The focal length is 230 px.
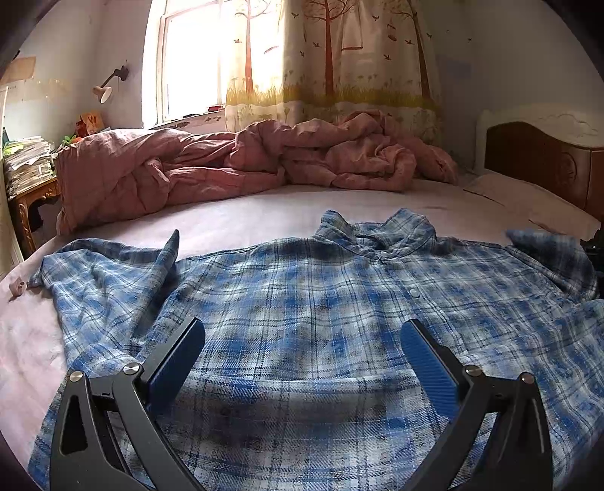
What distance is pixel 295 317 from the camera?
0.203 meters

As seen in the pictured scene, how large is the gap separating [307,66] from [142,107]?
112.6 cm

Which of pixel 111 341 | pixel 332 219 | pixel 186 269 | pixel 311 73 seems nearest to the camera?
pixel 111 341

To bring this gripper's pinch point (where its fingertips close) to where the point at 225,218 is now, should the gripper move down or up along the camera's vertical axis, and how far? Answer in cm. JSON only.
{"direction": "up", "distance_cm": 10.5}

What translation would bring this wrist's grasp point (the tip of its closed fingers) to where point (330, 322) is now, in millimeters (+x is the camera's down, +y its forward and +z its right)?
(28, 69, 27)

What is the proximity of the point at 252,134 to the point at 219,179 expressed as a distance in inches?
6.93

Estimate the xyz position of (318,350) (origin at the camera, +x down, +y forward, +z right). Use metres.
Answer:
(0.078, 0.173, 0.014)

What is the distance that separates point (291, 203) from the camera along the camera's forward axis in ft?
1.748

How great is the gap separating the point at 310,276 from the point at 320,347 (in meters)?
0.106

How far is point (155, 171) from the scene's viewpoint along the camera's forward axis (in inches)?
20.00

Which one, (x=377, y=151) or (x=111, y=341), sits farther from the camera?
(x=377, y=151)

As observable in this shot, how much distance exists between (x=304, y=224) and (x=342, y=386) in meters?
0.324

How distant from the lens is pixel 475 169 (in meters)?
1.120

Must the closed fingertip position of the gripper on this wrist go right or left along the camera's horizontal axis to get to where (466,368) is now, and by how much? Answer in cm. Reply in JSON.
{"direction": "right", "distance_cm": 6.2}

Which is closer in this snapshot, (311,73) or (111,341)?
(111,341)

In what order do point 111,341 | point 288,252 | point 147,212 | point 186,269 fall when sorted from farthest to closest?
point 147,212 → point 288,252 → point 186,269 → point 111,341

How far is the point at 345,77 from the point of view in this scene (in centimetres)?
93.9

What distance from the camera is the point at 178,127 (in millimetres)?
1151

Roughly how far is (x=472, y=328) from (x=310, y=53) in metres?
1.367

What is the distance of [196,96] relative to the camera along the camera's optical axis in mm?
1196

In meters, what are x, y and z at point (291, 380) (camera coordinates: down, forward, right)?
(0.090, 0.147, -0.006)

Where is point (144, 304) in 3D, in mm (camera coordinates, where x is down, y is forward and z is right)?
(51, 188, -155)

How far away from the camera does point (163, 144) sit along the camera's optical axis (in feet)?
1.803

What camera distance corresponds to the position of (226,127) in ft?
3.438

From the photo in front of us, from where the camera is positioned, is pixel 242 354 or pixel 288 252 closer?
pixel 242 354

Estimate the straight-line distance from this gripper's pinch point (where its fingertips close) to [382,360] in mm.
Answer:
84

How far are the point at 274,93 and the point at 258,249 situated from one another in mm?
1063
